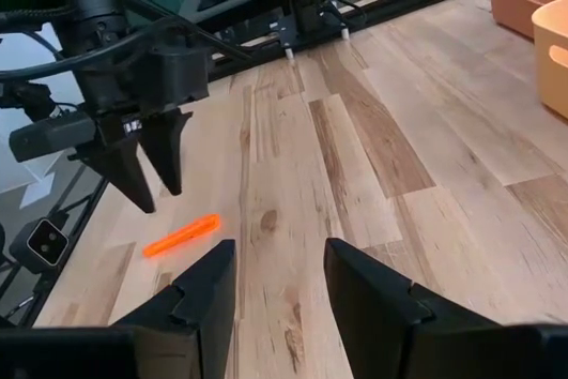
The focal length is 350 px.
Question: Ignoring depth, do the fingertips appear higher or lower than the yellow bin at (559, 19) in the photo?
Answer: Lower

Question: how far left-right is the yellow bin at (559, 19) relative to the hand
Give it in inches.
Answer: 10.5 right

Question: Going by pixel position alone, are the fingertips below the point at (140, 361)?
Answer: No

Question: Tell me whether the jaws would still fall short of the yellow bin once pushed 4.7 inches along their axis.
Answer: Yes

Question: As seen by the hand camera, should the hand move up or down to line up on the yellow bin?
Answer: up

